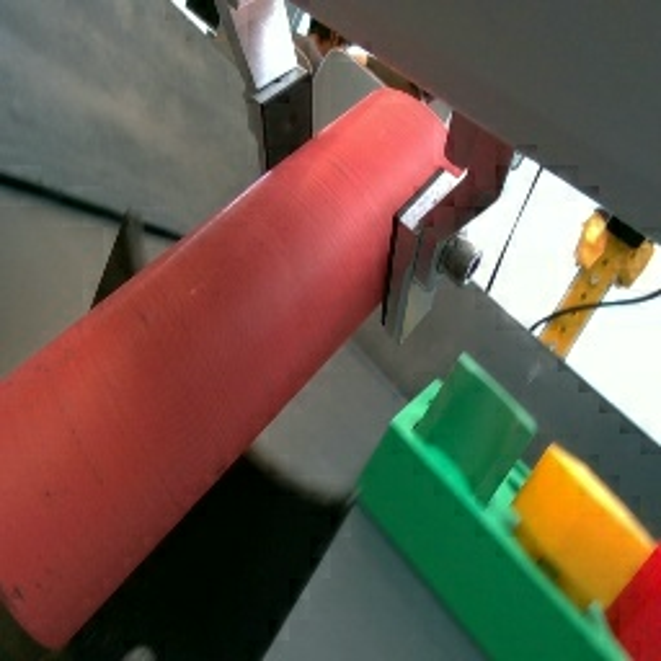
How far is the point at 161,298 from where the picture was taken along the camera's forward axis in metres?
0.098

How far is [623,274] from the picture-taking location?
504mm

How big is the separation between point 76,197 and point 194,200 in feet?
0.441

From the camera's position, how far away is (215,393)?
9.6cm

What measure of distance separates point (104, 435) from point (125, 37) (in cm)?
38.4

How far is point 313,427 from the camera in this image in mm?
317

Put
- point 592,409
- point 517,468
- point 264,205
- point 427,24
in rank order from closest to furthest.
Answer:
point 427,24 < point 264,205 < point 517,468 < point 592,409

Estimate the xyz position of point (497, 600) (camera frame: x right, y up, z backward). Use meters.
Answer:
(0.106, -0.124, -0.243)

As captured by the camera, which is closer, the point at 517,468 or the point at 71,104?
the point at 71,104

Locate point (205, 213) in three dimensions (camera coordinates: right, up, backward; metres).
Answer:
(-0.129, 0.097, -0.442)

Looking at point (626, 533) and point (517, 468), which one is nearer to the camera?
point (626, 533)

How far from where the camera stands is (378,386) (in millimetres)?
494

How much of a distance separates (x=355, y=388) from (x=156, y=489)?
0.352 m

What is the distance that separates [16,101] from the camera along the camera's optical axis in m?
0.279

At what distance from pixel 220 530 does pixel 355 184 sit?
92 mm

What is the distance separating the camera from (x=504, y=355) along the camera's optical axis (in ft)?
1.645

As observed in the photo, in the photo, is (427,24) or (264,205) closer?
(427,24)

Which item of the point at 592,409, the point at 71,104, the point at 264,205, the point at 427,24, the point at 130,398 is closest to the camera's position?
the point at 427,24

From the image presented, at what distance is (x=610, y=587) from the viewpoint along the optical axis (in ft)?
0.760

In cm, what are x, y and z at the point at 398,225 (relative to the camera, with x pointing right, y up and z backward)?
(2.1, 2.2, -11.2)

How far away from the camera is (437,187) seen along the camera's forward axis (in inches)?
4.46

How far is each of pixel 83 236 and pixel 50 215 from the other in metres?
0.023

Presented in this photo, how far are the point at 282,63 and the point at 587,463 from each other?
19.08 inches
